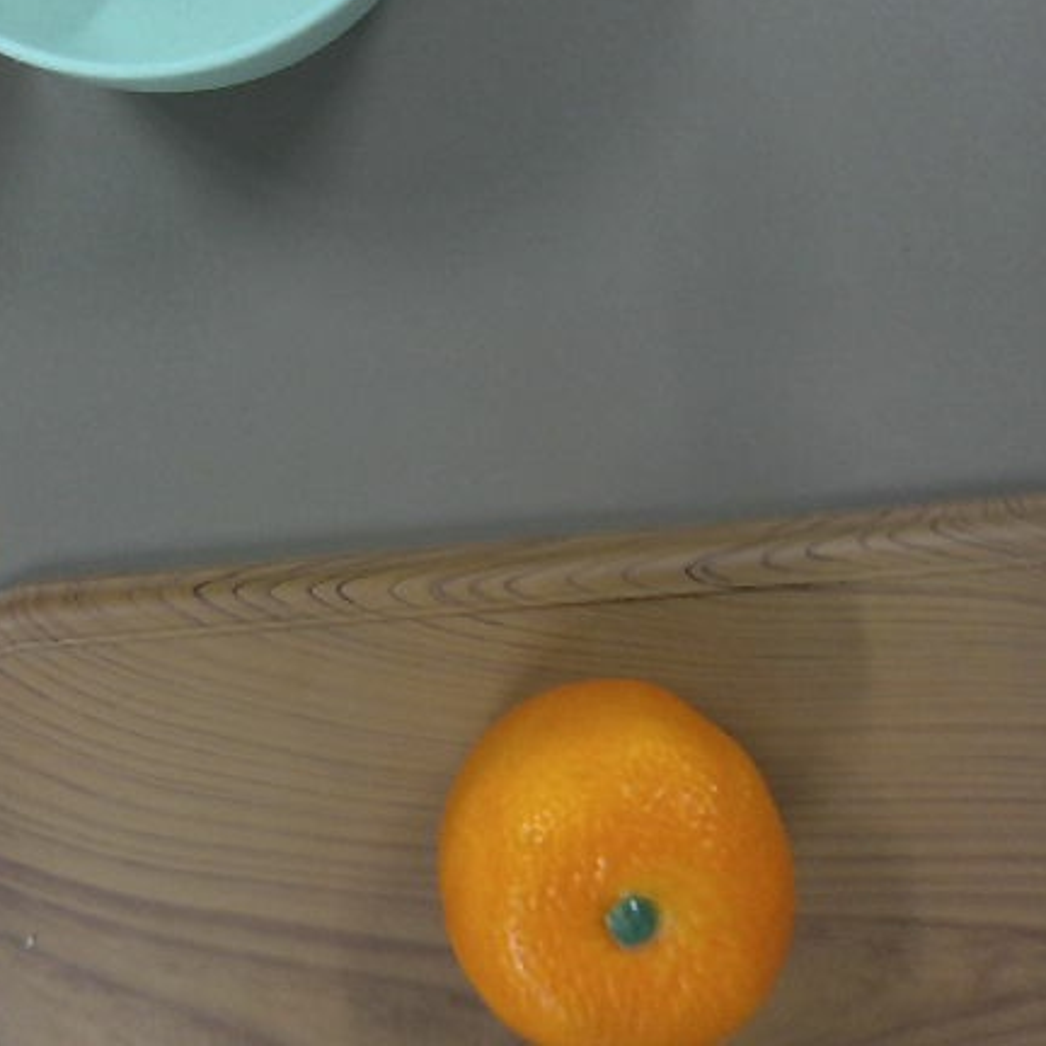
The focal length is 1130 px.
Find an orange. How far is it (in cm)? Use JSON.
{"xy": [616, 846], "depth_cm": 21.0}
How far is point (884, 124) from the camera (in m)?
0.27
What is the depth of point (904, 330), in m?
0.27
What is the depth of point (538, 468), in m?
0.27
